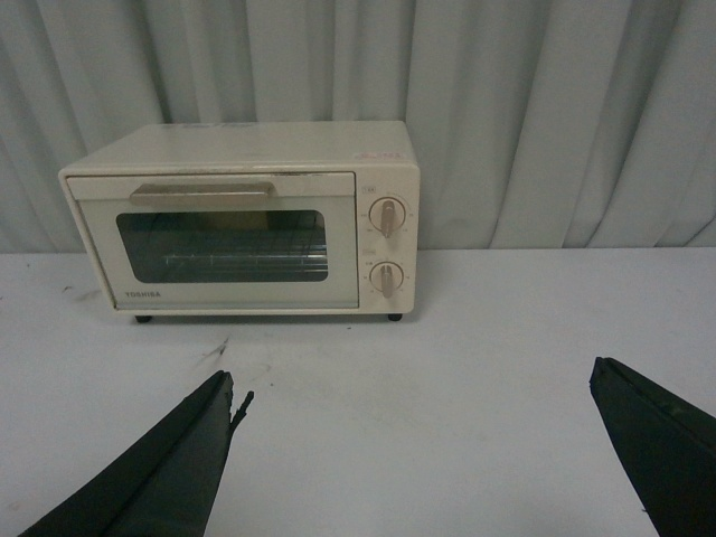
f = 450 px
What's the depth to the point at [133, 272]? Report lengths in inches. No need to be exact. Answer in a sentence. The point at [133, 272] lies at roughly 19 inches from the camera.
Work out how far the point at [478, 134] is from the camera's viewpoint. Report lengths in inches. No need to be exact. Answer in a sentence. Relative to the camera, the point at [478, 134] sits at a depth of 23 inches.
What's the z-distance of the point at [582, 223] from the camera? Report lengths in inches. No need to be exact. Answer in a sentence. The point at [582, 223] sits 26 inches from the camera.
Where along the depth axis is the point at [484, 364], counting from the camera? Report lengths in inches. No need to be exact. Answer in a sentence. In this image, the depth of the point at [484, 364] is roughly 19 inches.
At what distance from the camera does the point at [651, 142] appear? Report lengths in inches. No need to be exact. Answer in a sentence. The distance from the camera to the point at [651, 142] is 23 inches.
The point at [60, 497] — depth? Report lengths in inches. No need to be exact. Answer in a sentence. The point at [60, 497] is at a depth of 14 inches.
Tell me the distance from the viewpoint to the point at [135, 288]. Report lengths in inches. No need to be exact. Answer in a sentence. From the viewpoint of this photo, the point at [135, 288] is 20 inches away.
